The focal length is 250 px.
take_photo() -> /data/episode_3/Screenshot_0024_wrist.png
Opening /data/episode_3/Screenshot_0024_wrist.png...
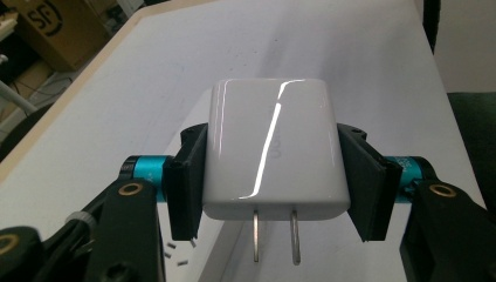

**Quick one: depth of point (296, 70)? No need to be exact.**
Relative to the camera, point (296, 70) sits at a depth of 296 millimeters.

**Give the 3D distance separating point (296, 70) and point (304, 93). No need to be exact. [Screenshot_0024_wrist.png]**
The distance from point (296, 70) to point (304, 93) is 213 millimeters.

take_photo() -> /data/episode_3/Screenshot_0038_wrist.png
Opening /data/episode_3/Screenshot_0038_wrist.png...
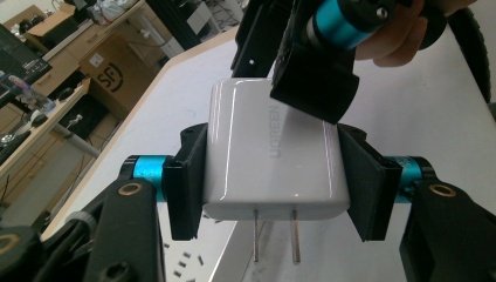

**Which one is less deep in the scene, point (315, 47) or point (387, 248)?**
Of the two, point (315, 47) and point (387, 248), the one nearest the camera is point (315, 47).

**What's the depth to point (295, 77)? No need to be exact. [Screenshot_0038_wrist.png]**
Point (295, 77) lies at roughly 91 millimeters from the camera.

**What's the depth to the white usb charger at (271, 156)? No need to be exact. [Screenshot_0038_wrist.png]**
The z-distance from the camera to the white usb charger at (271, 156) is 87 millimeters.

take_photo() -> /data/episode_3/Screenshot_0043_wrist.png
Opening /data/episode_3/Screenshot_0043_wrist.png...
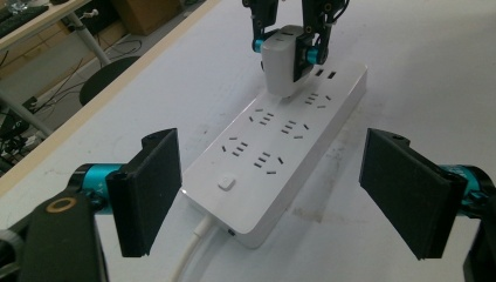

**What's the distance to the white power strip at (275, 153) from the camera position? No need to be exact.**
The depth of the white power strip at (275, 153) is 219 millimeters.

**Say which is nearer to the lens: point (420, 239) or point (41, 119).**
Between point (420, 239) and point (41, 119), the one closer to the camera is point (420, 239).

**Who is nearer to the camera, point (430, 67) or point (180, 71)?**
Of point (180, 71) and point (430, 67), the one nearer the lens is point (430, 67).

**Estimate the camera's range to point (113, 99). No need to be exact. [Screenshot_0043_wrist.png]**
The range from the camera to point (113, 99) is 407 millimeters.

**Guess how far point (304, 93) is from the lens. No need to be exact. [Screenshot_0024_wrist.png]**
In camera coordinates, point (304, 93) has a depth of 96 millimeters.

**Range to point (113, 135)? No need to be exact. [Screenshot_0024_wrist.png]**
The range from the camera to point (113, 135) is 322 millimeters.

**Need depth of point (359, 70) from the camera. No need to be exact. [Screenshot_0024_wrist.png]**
The estimated depth of point (359, 70) from the camera is 269 millimeters.

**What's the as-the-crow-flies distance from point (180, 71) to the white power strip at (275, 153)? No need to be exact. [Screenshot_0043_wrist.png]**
A string stretched from point (180, 71) to the white power strip at (275, 153) would measure 262 millimeters.

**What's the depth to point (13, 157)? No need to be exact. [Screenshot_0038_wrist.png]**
The camera is separated from point (13, 157) by 1089 millimeters.

